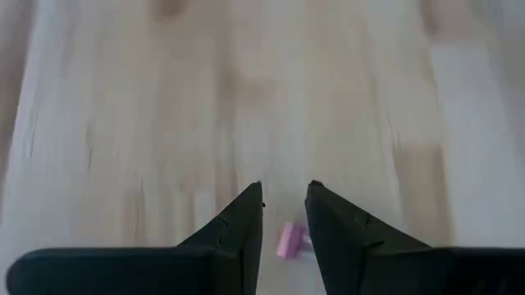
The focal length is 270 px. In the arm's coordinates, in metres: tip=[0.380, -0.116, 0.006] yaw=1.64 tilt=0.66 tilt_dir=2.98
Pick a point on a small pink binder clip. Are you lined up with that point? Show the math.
Small pink binder clip: at (289, 240)
Going straight down, the gripper lands at: (280, 200)
Gap right in the image ≈ 0.002 m
Gap up in the image ≈ -0.018 m
Image right, in the arm's axes = (cos(yaw), sin(yaw)) = (cos(1.64), sin(1.64)) = (-0.069, 0.998)
Image up, in the arm's axes = (-sin(yaw), cos(yaw)) = (-0.998, -0.069)
Move = gap right * image right + gap up * image up = 0.002 * (-0.069, 0.998) + (-0.018) * (-0.998, -0.069) = (0.018, 0.003) m
New position = tip + move = (0.380, -0.116) + (0.018, 0.003) = (0.398, -0.113) m
Length of the move = sqrt(0.018^2 + 0.003^2) = 0.018 m
Lined up (within 0.02 m)? 0.018 < 0.02, so yes
